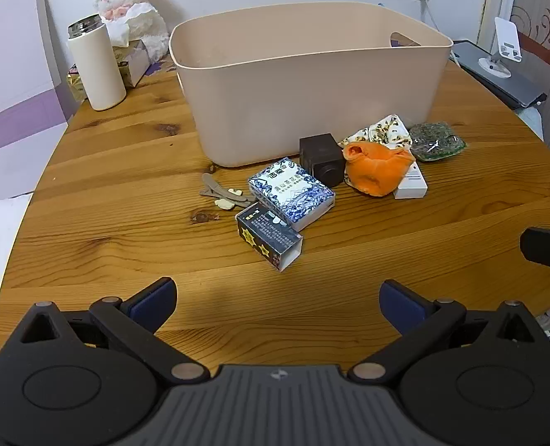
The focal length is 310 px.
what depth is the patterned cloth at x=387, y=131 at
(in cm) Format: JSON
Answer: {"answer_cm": 28.6}
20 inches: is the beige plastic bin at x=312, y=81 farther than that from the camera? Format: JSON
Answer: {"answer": false}
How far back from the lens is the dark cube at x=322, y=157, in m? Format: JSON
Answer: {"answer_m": 0.271}
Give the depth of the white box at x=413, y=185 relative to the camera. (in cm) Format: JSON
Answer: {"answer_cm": 26.7}
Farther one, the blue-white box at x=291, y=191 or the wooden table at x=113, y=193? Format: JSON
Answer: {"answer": "wooden table"}
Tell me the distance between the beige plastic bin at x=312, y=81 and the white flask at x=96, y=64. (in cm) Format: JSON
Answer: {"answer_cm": 34.8}
